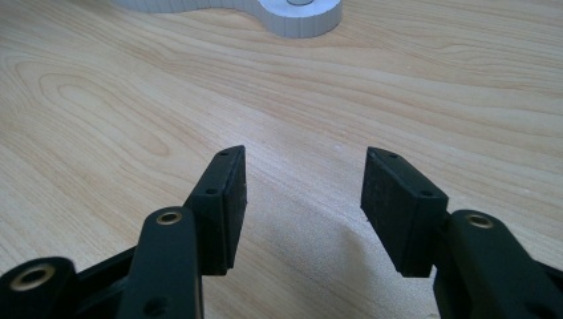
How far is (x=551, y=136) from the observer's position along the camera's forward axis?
0.140 metres

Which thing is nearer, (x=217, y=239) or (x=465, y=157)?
(x=217, y=239)

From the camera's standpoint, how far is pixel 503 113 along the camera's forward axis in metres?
0.150

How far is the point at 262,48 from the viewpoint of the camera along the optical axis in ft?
0.639

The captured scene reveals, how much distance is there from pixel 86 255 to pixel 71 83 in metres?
0.126

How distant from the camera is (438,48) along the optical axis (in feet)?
0.604

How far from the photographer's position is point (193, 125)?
0.520 ft

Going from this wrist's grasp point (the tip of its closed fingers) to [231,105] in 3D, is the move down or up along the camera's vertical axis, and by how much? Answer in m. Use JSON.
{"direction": "up", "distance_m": 0.037}

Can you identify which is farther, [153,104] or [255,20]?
[255,20]

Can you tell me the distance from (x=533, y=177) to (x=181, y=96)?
18.4cm

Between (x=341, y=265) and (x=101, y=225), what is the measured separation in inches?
4.14

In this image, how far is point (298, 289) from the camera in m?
0.108

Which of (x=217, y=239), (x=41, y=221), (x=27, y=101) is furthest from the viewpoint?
(x=27, y=101)

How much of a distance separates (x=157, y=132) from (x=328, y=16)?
0.134m

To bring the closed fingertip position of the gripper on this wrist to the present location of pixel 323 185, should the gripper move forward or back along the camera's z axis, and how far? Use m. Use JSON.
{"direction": "forward", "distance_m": 0.020}

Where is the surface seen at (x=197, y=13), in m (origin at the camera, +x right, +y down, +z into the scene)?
(-0.066, -0.114, 0.226)

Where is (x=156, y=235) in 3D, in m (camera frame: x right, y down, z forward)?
(-0.027, 0.016, 0.061)

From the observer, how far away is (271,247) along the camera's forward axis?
0.385 ft

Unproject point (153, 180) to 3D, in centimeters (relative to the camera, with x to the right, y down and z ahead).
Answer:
(-6.2, 1.0, 14.0)

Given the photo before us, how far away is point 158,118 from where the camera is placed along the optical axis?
163 millimetres

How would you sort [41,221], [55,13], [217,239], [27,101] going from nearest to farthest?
[217,239], [41,221], [27,101], [55,13]

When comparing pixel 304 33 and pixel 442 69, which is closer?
pixel 442 69

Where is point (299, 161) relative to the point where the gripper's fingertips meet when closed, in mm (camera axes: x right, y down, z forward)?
(0, -5, 28)

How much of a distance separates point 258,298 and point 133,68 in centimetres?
16.7

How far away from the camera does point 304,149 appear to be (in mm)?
145

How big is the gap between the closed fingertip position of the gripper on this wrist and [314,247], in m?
0.030

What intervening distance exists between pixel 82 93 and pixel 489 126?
0.770ft
